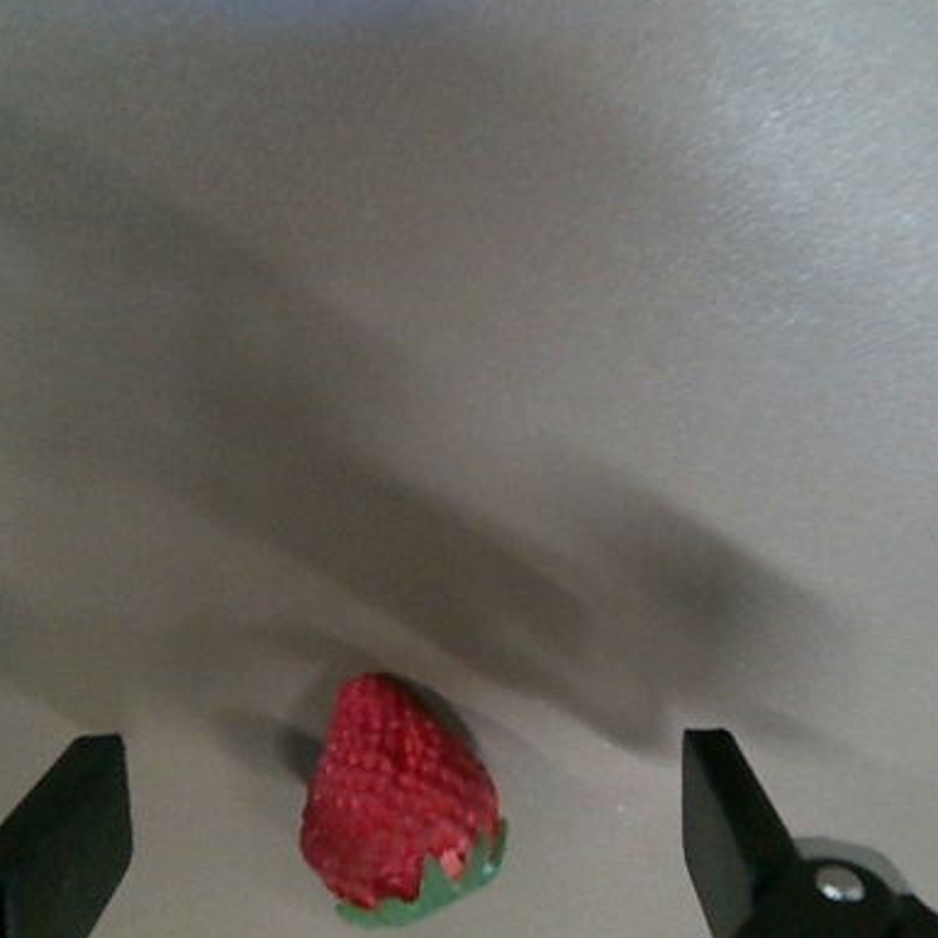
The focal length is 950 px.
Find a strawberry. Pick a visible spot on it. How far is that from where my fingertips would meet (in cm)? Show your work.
Where the fingertips would meet: pixel (406, 746), depth ≈ 16.4 cm
Strawberry: pixel (400, 824), depth ≈ 14.0 cm
Ahead = object depth - fingertip depth = 14.0 - 16.4 = -2.4 cm
Right of the fingertips ≈ 0.1 cm
Down from the fingertips ≈ 0.3 cm
Distance = sqrt(ahead^2 + right^2 + down^2) = sqrt((-2.4)^2 + 0.1^2 + 0.3^2) = 2.4 cm
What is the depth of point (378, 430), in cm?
14.4
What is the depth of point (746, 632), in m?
0.152
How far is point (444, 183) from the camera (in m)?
0.131
